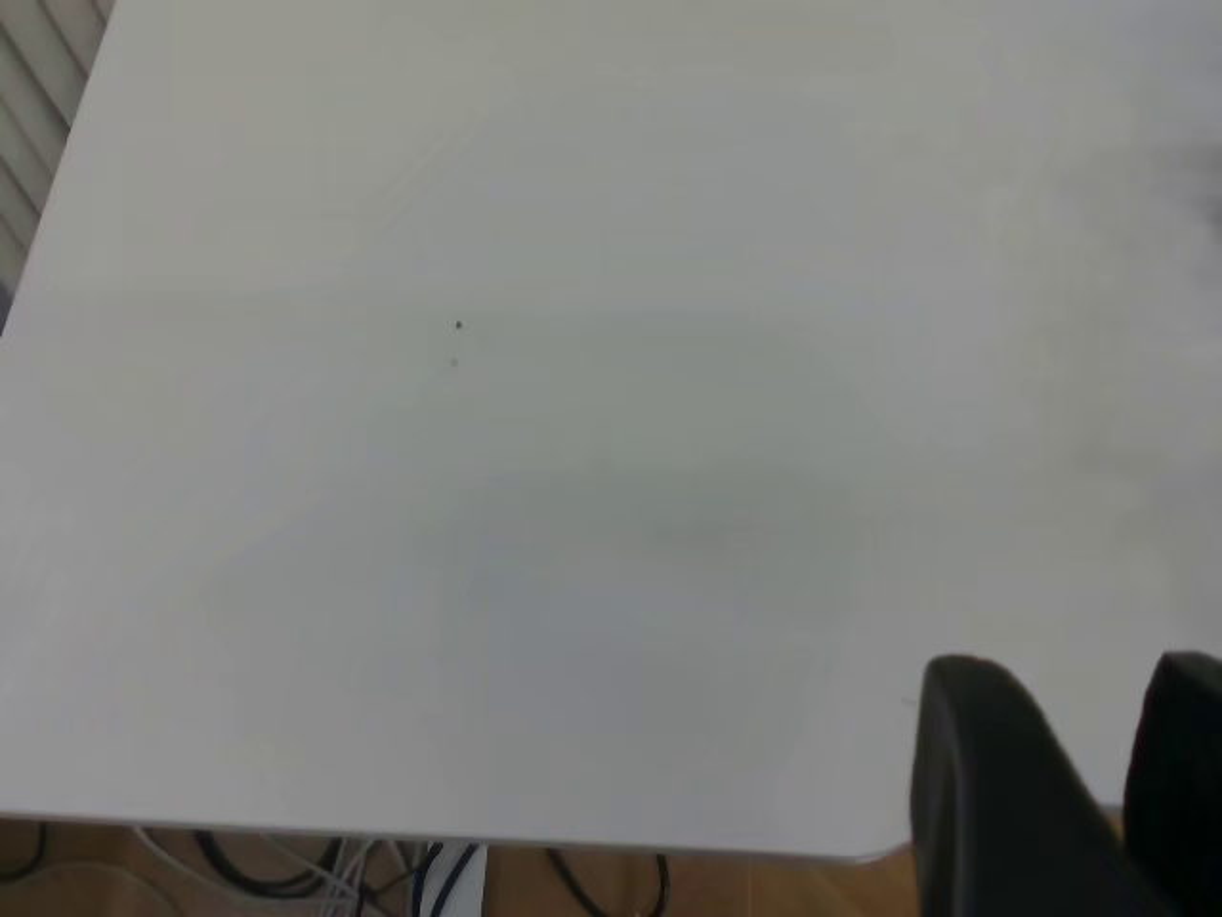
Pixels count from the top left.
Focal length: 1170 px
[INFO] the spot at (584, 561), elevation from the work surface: 0.0 inches
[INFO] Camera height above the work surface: 18.3 inches
